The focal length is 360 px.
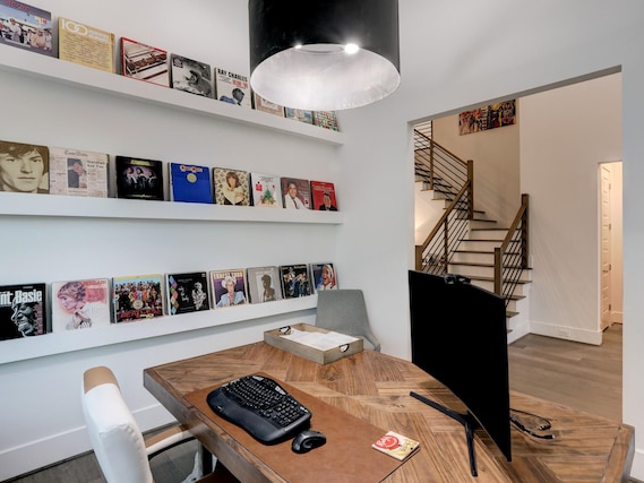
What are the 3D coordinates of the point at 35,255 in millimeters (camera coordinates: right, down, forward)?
(-1686, 80, 2124)

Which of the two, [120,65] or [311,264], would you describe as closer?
[120,65]

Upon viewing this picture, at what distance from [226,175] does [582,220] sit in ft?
14.3

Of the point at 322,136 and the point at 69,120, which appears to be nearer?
the point at 69,120

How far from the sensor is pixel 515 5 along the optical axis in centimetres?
239

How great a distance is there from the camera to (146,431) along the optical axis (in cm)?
248

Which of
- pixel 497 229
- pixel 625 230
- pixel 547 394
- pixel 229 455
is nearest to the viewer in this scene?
pixel 229 455

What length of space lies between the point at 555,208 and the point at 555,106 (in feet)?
4.44

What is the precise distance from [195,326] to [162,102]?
5.22 feet

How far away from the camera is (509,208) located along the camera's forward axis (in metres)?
6.15

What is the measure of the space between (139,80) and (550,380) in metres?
4.20

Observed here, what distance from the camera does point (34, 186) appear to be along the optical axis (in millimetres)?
2072

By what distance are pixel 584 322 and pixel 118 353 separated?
5.04m

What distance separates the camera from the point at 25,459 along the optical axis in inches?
81.0

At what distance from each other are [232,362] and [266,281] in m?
1.37

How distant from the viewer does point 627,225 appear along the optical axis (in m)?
2.01

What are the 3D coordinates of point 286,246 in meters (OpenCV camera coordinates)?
(-0.32, 0.04, 3.30)

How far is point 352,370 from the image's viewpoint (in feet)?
5.25

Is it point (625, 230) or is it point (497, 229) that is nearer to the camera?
point (625, 230)

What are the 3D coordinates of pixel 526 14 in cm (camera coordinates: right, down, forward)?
(135, -149, 233)

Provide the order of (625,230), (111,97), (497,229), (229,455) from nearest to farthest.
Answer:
(229,455), (625,230), (111,97), (497,229)

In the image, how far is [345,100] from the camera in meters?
1.57

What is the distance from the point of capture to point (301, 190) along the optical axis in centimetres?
335
